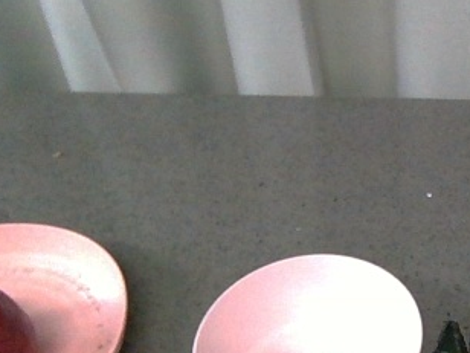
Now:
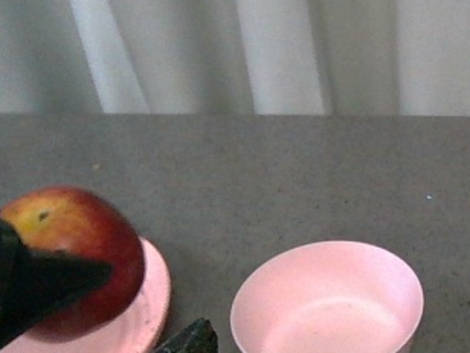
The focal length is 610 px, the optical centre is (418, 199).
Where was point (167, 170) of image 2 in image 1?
[136, 159]
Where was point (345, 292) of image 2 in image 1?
[332, 312]
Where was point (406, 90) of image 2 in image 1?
[405, 71]
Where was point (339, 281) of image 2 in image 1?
[324, 300]
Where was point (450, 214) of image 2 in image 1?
[453, 216]
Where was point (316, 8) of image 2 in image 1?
out of view
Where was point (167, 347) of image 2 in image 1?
on the gripper
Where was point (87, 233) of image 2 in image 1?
moved
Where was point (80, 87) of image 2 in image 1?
[45, 63]
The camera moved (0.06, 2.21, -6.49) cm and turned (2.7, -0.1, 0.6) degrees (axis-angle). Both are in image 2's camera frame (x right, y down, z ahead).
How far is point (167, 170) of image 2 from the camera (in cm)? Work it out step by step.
Same point in image 1: (136, 159)
Lens distortion: small
With the camera's turn undone = (136, 159) rotated by (-2.7, 0.1, -0.6) degrees = (138, 191)
Parallax in x = 138 - 167 = -29 px
Pixels from centre = 138 - 418 = -280 px
Depth = (focal length * move right - pixels from centre * move ahead) / parallax = (610 * 0.06 - (-280) * (-6.49)) / (-29) = (36.6 - 1817.2) / (-29) = -1780.6 / (-29) = 61.4 cm
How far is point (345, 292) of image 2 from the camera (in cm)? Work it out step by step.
Same point in image 1: (332, 312)
Lens distortion: small
With the camera's turn undone = (332, 312) rotated by (-2.7, 0.1, -0.6) degrees = (334, 343)
Parallax in y = 343 - 292 = 51 px
Pixels from centre = 343 - 199 = 144 px
Depth = (focal length * move down - pixels from centre * move ahead) / parallax = (610 * 2.21 - 144 * (-6.49)) / 51 = (1348.1 - (-934.56)) / 51 = 2282.66 / 51 = 44.8 cm
